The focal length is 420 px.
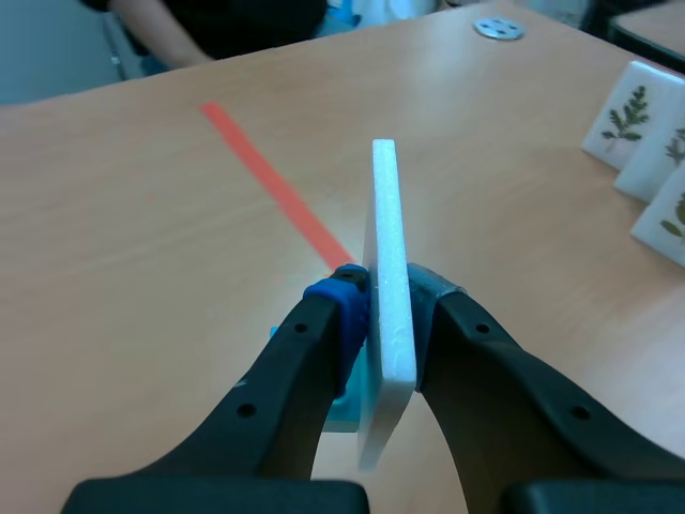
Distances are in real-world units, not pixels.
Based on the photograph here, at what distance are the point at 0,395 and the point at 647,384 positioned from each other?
1.311 ft

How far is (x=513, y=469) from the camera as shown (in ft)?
0.216

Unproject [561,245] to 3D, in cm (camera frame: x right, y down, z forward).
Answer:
(17.7, -1.6, 34.4)

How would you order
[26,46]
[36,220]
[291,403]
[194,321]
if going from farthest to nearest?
1. [26,46]
2. [36,220]
3. [194,321]
4. [291,403]

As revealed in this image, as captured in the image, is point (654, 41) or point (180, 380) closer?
point (180, 380)

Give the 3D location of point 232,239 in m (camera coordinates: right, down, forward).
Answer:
(-0.090, -0.021, 0.332)

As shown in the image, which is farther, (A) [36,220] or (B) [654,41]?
(B) [654,41]

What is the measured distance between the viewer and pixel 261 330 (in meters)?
0.282

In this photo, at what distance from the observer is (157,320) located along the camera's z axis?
0.930 ft

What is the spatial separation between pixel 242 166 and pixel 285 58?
0.222 metres

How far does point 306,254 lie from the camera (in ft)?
1.068

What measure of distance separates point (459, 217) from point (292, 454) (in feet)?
1.049

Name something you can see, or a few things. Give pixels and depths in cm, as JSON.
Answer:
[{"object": "card", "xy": [389, 311], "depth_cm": 8.1}]

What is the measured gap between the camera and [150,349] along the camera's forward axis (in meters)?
0.270

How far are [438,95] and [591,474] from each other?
498mm

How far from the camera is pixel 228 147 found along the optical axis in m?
0.409

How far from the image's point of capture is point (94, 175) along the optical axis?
1.231ft

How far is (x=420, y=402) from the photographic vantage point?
254 mm
